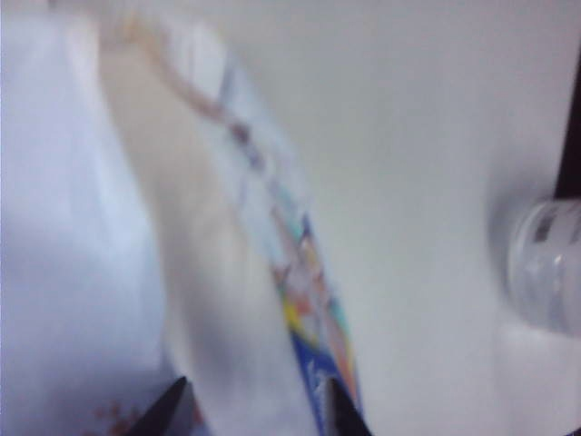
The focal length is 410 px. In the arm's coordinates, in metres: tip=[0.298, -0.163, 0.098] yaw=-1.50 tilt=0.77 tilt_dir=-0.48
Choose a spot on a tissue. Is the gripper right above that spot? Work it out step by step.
Tissue: at (200, 272)
Where the gripper would land: (187, 336)
Error right in the image: about 0.004 m
Error up in the image: about 0.024 m
Image right, in the arm's axes = (cos(yaw), sin(yaw)) = (cos(-1.50), sin(-1.50)) = (0.071, -0.997)
Image up, in the arm's axes = (-sin(yaw), cos(yaw)) = (0.997, 0.071)
Move = error right * image right + error up * image up = 0.004 * (0.071, -0.997) + 0.024 * (0.997, 0.071) = (0.024, -0.002) m
New position = tip + move = (0.298, -0.163) + (0.024, -0.002) = (0.322, -0.165) m
Length of the move = sqrt(0.024^2 + (-0.002)^2) = 0.024 m
Lined up (within 0.02 m)? 0.024 >= 0.02, so no
